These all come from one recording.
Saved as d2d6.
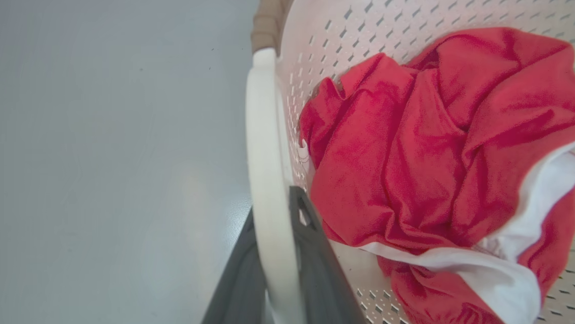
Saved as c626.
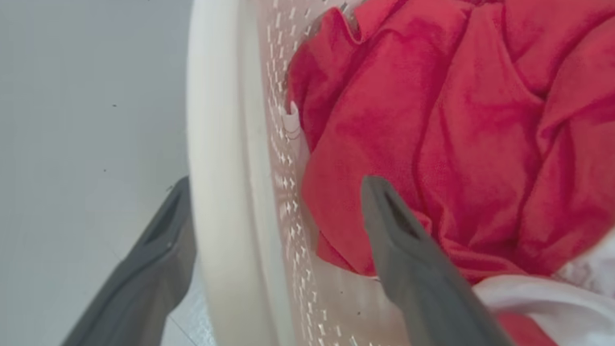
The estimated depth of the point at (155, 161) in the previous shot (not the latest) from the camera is 39.0 centimetres.
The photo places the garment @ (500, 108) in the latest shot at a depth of 17.6 centimetres.
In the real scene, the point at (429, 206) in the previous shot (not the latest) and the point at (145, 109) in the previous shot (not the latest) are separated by 41.6 centimetres, point to point.
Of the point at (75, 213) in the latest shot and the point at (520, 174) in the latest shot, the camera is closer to the point at (520, 174) in the latest shot.
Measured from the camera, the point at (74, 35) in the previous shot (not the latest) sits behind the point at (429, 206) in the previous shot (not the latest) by 24.0 centimetres.
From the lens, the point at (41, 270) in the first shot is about 37.6 centimetres away.
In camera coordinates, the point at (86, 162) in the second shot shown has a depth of 24.2 centimetres.
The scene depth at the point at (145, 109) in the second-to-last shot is 39.5 centimetres.
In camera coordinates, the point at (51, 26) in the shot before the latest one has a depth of 39.5 centimetres.
